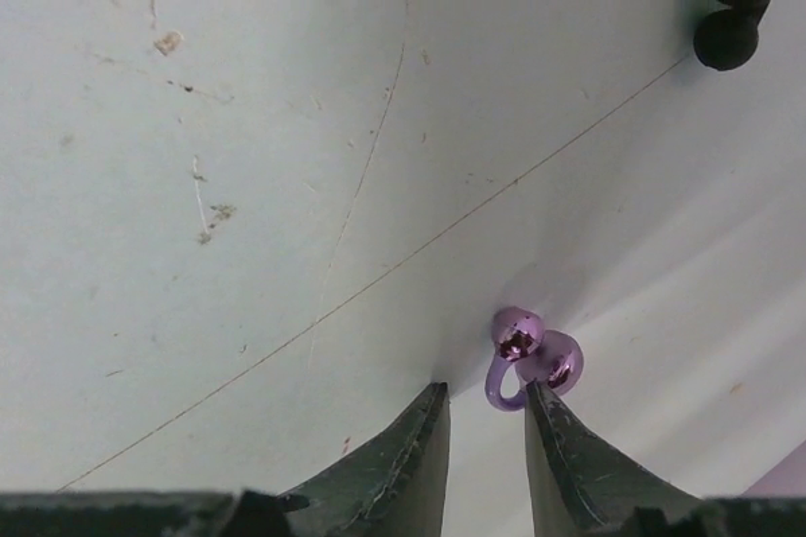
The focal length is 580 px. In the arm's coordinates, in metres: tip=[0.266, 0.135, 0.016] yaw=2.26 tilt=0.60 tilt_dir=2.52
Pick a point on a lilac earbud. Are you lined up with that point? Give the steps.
Lilac earbud: at (534, 349)
Spot straight below the gripper: (469, 374)
Gap right in the image ~ 0.017 m
Gap up in the image ~ 0.004 m
Image right, in the arm's axes = (cos(yaw), sin(yaw)) = (cos(2.26), sin(2.26)) = (-0.636, 0.772)
Image up, in the arm's axes = (-sin(yaw), cos(yaw)) = (-0.772, -0.636)
Move = gap right * image right + gap up * image up = 0.017 * (-0.636, 0.772) + 0.004 * (-0.772, -0.636) = (-0.014, 0.011) m
Goal = tip + move = (0.266, 0.135) + (-0.014, 0.011) = (0.252, 0.146) m
Distance to move = sqrt((-0.014)**2 + 0.011**2) = 0.018 m
Lined up (within 0.02 m)? 0.018 < 0.02, so yes
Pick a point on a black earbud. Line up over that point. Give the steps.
Black earbud: at (725, 41)
Spot straight below the gripper: (469, 374)
Gap right in the image ~ 0.054 m
Gap up in the image ~ 0.077 m
Image right, in the arm's axes = (cos(yaw), sin(yaw)) = (cos(2.26), sin(2.26)) = (-0.636, 0.772)
Image up, in the arm's axes = (-sin(yaw), cos(yaw)) = (-0.772, -0.636)
Move = gap right * image right + gap up * image up = 0.054 * (-0.636, 0.772) + 0.077 * (-0.772, -0.636) = (-0.094, -0.007) m
Goal = tip + move = (0.266, 0.135) + (-0.094, -0.007) = (0.172, 0.128) m
Distance to move = sqrt((-0.094)**2 + (-0.007)**2) = 0.094 m
Lined up before moving (within 0.02 m)? 0.094 >= 0.02, so no
